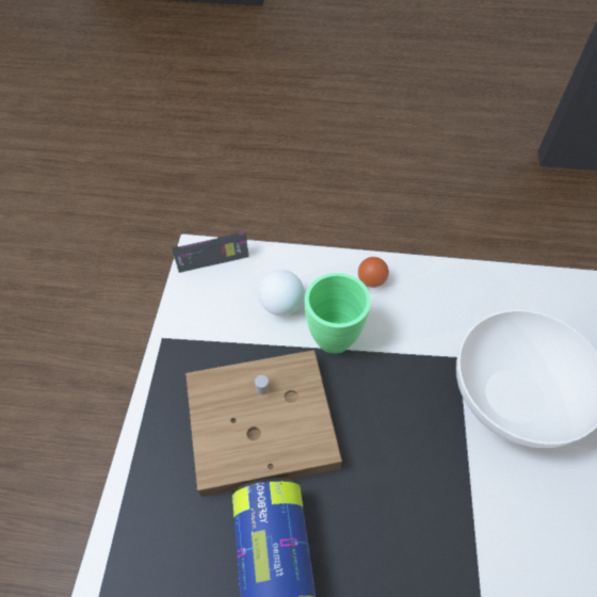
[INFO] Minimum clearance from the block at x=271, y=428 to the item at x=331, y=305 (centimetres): 1
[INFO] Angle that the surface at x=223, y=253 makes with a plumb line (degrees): 0
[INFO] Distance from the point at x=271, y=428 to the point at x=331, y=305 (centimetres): 17
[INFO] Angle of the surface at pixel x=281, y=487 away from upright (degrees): 62
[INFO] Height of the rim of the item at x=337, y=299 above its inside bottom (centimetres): 8
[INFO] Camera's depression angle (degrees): 56
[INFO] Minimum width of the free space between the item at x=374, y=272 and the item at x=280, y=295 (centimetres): 7
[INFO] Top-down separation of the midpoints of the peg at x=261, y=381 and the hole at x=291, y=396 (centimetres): 3
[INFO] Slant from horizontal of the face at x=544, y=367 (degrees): 37
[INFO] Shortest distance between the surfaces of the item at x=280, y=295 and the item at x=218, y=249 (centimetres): 6
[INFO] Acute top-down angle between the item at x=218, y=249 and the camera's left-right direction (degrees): 16
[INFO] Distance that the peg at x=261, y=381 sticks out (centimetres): 2
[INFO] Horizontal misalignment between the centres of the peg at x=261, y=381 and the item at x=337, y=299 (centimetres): 12
